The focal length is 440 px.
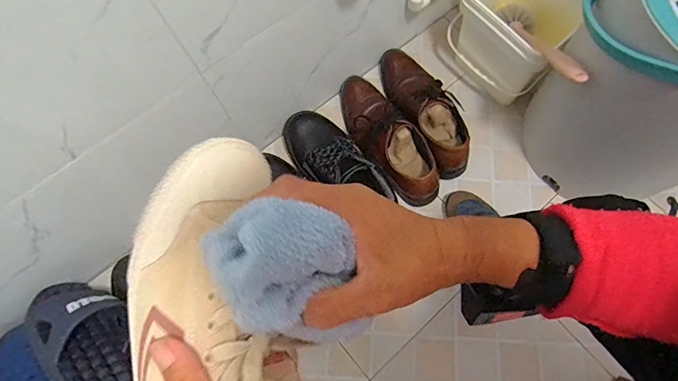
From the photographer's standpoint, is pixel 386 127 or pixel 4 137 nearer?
pixel 4 137

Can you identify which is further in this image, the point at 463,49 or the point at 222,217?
the point at 463,49

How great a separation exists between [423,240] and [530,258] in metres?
0.07

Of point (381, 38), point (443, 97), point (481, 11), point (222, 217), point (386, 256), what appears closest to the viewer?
point (386, 256)

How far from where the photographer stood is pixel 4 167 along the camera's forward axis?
2.099 ft

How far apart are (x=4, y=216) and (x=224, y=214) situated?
54.5 cm

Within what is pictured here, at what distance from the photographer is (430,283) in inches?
10.03

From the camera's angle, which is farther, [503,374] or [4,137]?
[503,374]

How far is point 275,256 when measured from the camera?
202mm

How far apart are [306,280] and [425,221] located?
84 millimetres

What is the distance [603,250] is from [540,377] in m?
0.57

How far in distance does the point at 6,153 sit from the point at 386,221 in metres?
0.61

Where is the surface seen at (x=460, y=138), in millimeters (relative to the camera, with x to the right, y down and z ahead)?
(228, -97, 789)

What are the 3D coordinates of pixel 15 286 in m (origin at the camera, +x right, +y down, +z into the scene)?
(-0.483, 0.143, 0.724)

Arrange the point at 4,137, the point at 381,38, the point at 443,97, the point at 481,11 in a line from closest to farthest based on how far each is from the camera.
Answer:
the point at 4,137
the point at 481,11
the point at 443,97
the point at 381,38

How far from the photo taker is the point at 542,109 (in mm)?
718

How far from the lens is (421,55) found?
905mm

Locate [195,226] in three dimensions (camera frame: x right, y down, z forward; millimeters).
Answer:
(-88, 22, 287)

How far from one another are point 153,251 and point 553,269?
247 mm

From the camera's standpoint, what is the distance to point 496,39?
70.8 cm

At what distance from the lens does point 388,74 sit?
86.8 centimetres

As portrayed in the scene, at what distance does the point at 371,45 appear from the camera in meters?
0.87

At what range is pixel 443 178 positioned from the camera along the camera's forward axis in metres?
0.80
